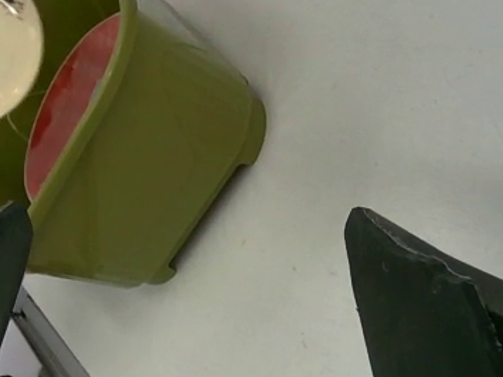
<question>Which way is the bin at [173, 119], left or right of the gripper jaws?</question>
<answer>Left.</answer>
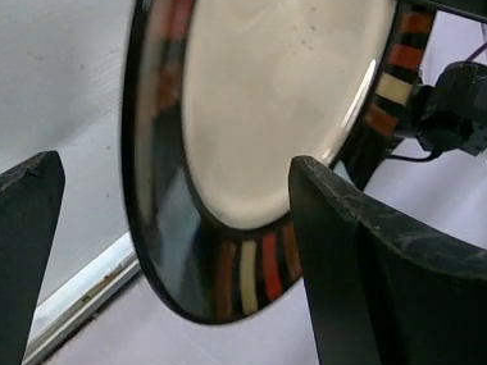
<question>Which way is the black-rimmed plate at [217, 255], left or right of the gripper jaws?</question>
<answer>Right.</answer>
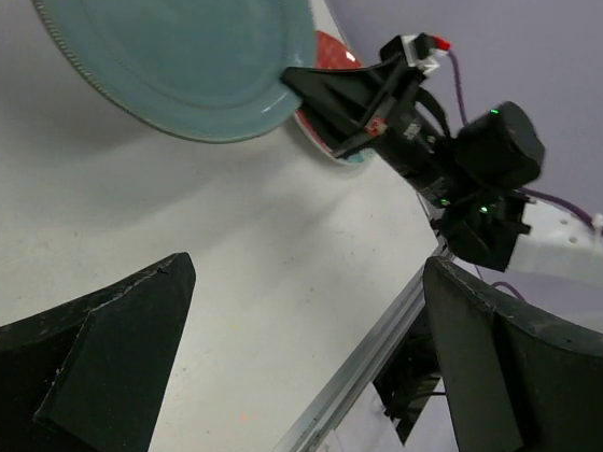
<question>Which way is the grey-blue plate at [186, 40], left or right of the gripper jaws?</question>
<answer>Left.</answer>
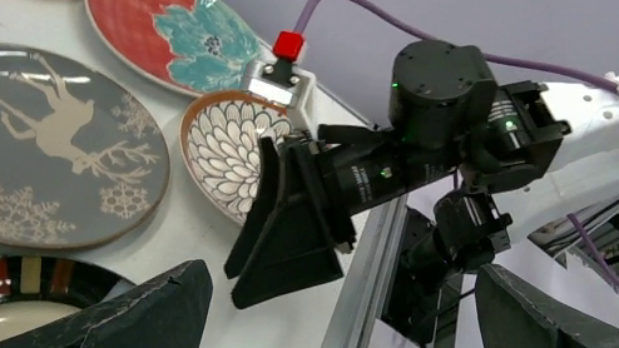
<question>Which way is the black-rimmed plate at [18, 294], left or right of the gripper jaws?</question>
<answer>Left.</answer>
